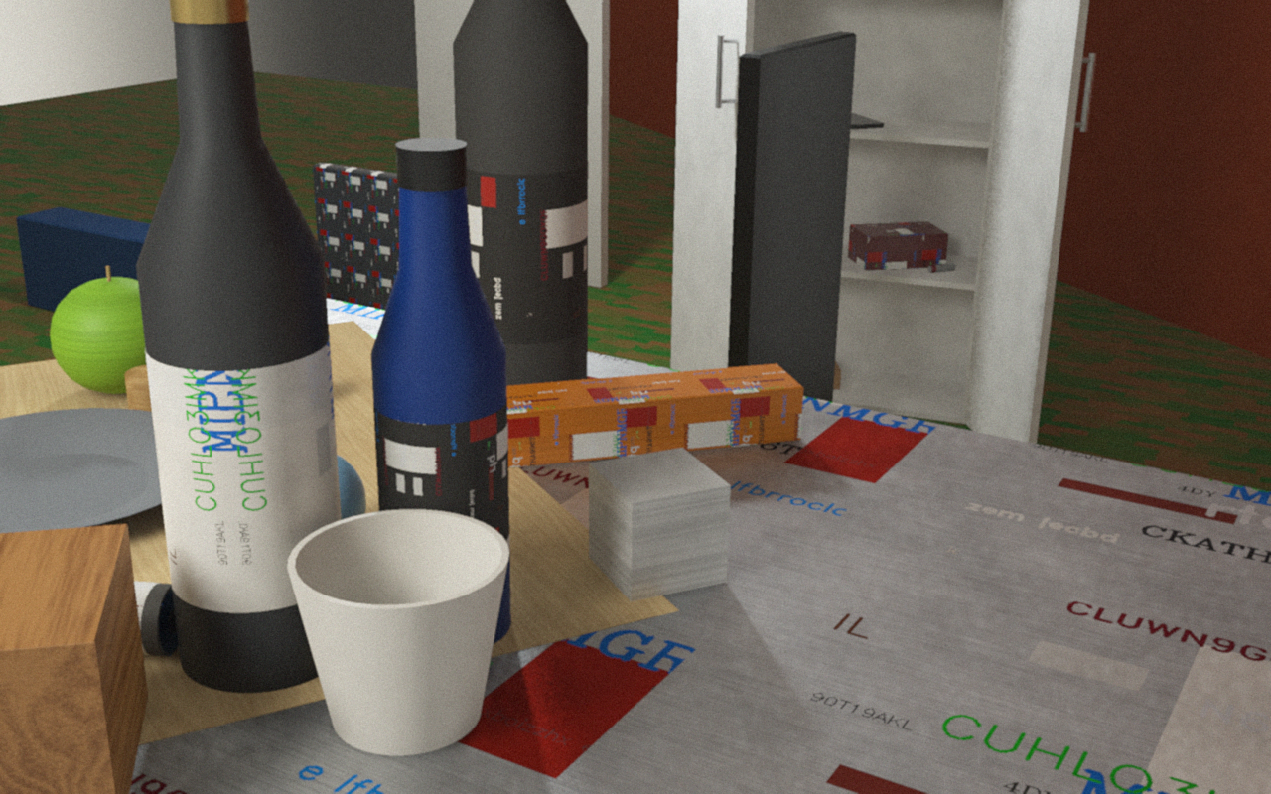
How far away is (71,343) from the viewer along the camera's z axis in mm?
941

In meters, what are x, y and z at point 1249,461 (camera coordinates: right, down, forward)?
(1.060, 0.111, 2.494)

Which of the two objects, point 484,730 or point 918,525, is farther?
point 918,525

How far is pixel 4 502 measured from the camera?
2.646 feet

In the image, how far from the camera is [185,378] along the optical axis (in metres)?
0.58

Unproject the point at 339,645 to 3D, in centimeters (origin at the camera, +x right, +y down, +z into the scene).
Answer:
(-11.7, 9.8, 56.8)

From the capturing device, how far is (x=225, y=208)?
572 mm

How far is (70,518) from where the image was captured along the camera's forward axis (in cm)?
78.8

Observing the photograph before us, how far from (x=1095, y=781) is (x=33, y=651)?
41.0cm

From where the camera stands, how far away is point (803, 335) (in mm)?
2208

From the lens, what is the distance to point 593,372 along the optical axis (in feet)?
3.40

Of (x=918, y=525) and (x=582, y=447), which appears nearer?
(x=918, y=525)

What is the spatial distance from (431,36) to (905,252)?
1.42m

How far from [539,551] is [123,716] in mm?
257

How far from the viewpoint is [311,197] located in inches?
169.63

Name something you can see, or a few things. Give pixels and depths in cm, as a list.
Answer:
- cup (401, 650): 56.4 cm
- box (651, 414): 88.4 cm

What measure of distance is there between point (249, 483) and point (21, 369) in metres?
0.51

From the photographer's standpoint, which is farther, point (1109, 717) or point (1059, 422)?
point (1059, 422)
